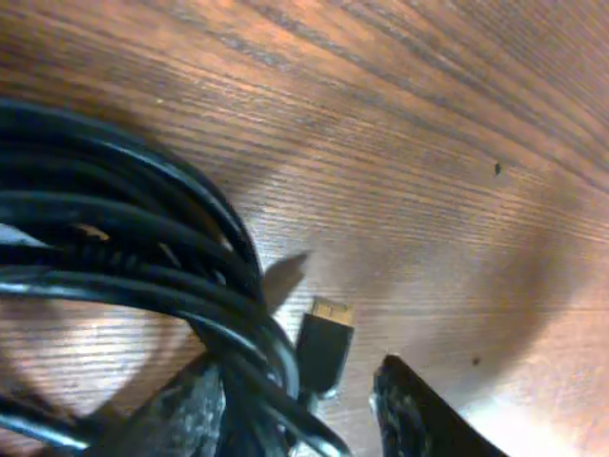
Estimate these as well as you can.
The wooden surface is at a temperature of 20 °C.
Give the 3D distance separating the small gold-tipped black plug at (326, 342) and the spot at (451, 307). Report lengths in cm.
7.4cm
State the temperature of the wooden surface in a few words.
20 °C
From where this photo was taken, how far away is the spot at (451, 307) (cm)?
17.8cm
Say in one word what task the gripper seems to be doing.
Grasping
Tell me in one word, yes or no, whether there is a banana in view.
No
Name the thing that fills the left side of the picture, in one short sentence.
It is a bundle of looped black cable.
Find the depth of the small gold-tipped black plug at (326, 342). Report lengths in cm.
13.0cm
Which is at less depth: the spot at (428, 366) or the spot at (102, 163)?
the spot at (102, 163)
